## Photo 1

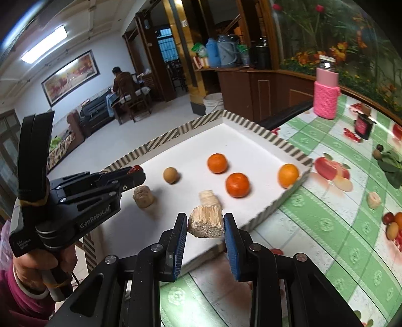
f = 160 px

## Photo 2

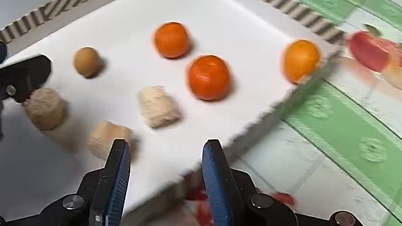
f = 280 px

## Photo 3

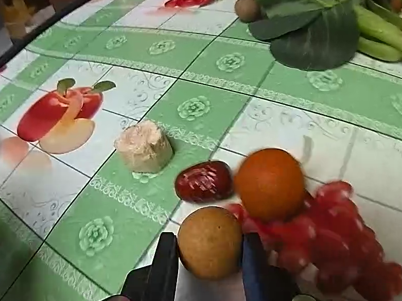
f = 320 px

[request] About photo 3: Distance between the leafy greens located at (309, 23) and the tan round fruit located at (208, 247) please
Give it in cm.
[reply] 17 cm
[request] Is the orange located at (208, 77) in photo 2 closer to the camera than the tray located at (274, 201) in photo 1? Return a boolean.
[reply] false
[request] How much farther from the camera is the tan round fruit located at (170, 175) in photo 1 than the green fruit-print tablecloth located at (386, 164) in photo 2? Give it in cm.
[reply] 8 cm
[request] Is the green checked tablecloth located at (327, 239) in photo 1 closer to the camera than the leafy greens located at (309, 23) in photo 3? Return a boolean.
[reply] true
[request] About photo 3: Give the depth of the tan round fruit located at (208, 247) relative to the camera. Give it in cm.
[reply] 11 cm
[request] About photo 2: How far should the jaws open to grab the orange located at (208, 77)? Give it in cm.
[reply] 3 cm
